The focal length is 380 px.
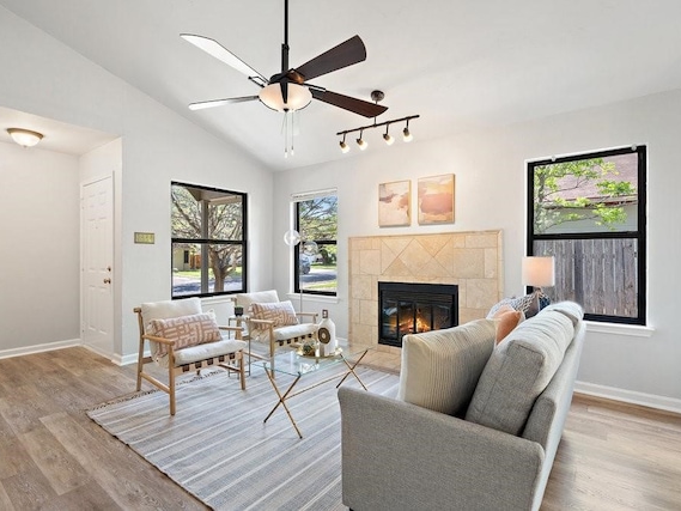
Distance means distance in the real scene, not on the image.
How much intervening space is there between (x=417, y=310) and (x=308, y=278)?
6.02 ft

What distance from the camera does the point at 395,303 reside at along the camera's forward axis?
4702mm

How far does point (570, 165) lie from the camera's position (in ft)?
11.8

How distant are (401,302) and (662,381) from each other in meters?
2.49

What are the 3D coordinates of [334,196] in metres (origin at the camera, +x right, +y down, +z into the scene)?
(-0.08, -0.83, 5.33)

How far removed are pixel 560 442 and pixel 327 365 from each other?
1665 millimetres

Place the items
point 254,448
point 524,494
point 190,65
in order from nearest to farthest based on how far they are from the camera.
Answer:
1. point 524,494
2. point 254,448
3. point 190,65

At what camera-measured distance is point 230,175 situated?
5327mm

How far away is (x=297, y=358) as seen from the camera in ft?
9.65

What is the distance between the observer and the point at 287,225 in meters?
5.75

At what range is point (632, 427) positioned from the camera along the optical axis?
2750 millimetres

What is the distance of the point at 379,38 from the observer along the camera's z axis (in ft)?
9.60

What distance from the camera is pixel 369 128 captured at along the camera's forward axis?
4265 millimetres

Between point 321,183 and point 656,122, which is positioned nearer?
point 656,122

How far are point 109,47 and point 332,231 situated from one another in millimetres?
3232

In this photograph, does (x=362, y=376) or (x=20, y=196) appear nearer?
(x=362, y=376)

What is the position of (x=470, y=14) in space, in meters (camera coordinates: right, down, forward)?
(0.90, -1.66, 2.59)

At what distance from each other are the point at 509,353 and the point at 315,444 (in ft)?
5.18

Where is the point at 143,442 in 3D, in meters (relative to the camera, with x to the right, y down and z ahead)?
(-1.30, 1.23, 2.48)

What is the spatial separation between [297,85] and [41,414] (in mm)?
3129

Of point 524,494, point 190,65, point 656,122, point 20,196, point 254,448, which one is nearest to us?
point 524,494

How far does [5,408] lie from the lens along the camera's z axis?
3.02 m

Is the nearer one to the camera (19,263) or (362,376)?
(362,376)
